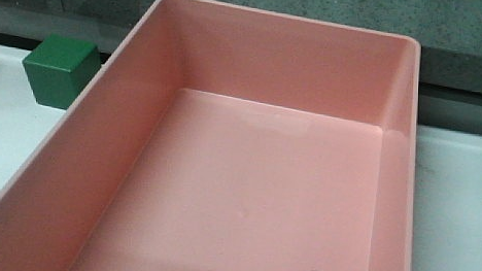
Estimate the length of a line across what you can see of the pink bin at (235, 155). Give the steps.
Actual size ≈ 24.6 cm
Edge pixels: (5, 188), (411, 205)
Size in the image = √((411 - 5)² + (205 - 188)²) = 406 px
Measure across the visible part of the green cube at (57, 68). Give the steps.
Actual size ≈ 6.9 cm
Edge pixels: (35, 96), (81, 40)
Size in the image = √((81 - 35)² + (96 - 40)²) = 72 px
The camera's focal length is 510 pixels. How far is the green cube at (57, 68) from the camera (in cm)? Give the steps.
Depth = focal length × actual size / size in the image = 510 × 6.9 / 72 = 48.9 cm
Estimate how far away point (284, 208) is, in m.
0.436
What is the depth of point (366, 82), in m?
0.493
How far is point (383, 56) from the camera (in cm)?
47.0
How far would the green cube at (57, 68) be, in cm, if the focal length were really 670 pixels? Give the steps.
Depth = focal length × actual size / size in the image = 670 × 6.9 / 72 = 64.2 cm
